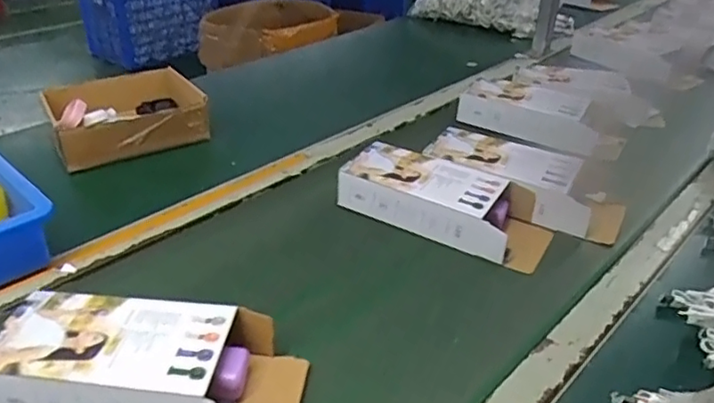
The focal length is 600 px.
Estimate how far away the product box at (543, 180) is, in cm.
77.6
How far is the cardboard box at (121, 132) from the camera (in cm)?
92.0
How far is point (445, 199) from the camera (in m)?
0.710
